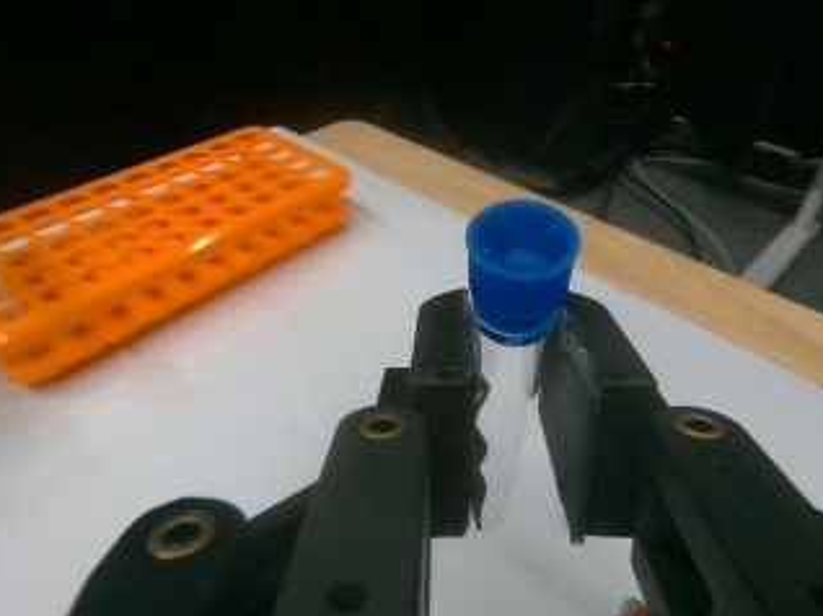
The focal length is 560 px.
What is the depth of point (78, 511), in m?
0.26
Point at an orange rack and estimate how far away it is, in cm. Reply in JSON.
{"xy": [115, 252], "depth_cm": 33.1}
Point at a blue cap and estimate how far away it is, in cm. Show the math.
Pixel: (524, 234)
Opposite edges: (522, 200), (522, 342)
Size in pixels = 342 − 200 = 142 px
True size ≈ 2.0 cm
Depth = focal length × true size ÷ size in pixels = 560 × 2.0 ÷ 142 = 7.9 cm
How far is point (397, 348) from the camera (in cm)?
34.1
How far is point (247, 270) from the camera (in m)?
0.40
